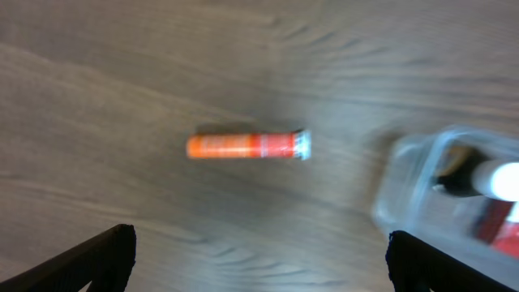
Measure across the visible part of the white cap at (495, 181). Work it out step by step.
Real span ~ 2.9 cm
Edge pixels: (495, 161), (495, 198)
Span in pixels = 198 - 161 = 37 px
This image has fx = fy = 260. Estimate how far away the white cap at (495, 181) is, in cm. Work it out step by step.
Distance = focal length * real span / span in pixels = 260 * 2.9 / 37 = 20.4 cm
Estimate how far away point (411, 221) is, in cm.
31.2
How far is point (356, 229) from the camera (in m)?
0.32
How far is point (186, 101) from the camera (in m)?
0.33
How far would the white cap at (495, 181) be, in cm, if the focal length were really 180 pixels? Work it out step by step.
Distance = focal length * real span / span in pixels = 180 * 2.9 / 37 = 14.1 cm
